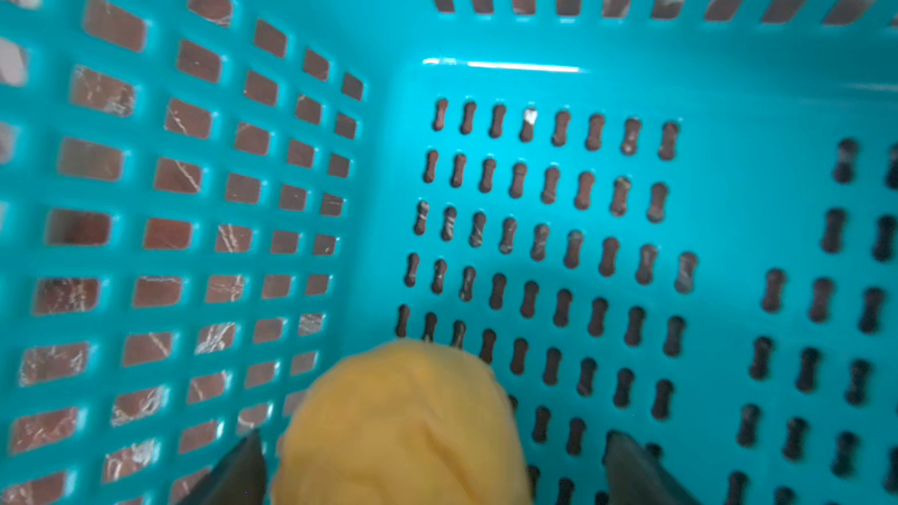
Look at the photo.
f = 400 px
Question: Is the closest approach of the TCP's axis to the basket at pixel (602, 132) within 38 millimeters? (yes/no)
Answer: no

Question: How far must the jaws travel forward to reach the level of the basket? Report lengths in millimeters.
Answer: Close to 44 millimeters.

